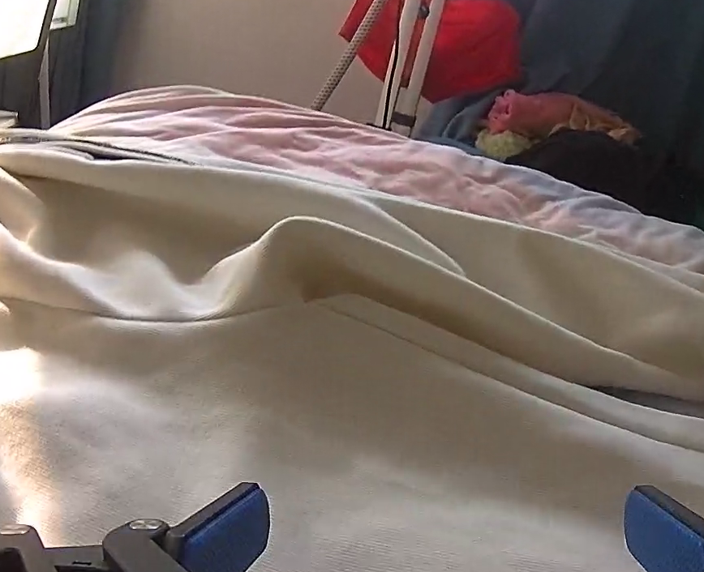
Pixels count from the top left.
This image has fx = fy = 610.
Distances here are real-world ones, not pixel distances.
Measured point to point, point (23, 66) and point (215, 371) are 1435 mm apart.
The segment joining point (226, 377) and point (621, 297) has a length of 232 mm.
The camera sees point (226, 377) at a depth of 267 mm.
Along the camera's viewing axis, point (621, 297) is 337 mm out.
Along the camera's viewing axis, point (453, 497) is 232 mm out.
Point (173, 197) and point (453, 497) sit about 222 mm from each other.
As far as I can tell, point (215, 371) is 269 mm from the camera.
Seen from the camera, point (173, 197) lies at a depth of 334 mm.
